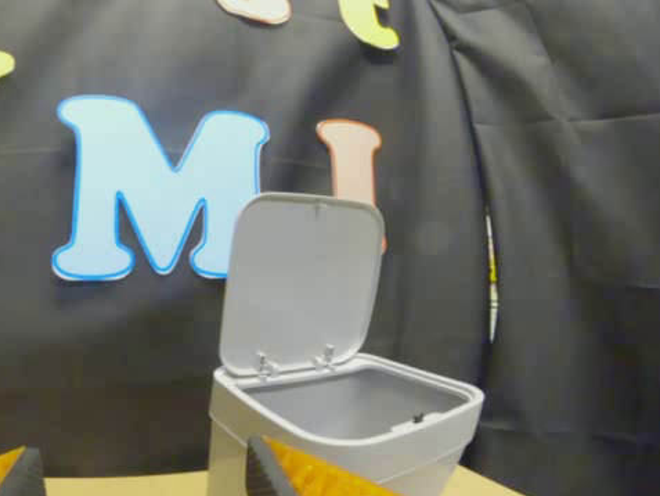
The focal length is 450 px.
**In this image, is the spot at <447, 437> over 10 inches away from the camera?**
yes

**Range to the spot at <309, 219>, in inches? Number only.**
19.4

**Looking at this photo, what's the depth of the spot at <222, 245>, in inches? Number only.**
29.6

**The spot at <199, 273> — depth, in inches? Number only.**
28.4

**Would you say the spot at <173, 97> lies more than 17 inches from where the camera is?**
yes

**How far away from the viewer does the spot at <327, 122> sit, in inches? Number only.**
38.2

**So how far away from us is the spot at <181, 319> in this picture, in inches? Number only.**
27.2

